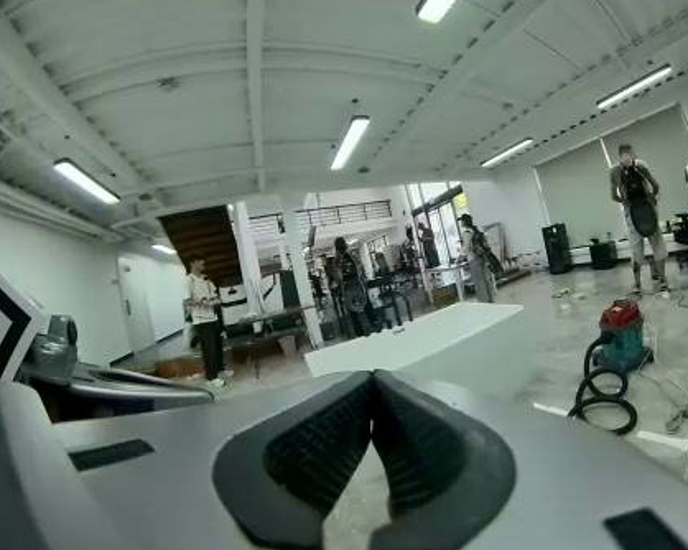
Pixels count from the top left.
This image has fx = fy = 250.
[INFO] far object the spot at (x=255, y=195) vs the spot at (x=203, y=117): spot at (x=255, y=195)
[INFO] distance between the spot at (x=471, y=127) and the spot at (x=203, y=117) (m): 3.82
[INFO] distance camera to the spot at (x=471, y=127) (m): 3.29
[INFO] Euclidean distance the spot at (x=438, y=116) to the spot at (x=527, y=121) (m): 1.63
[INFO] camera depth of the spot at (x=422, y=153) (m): 4.14
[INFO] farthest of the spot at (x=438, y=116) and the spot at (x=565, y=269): spot at (x=565, y=269)
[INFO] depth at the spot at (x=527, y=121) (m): 2.91
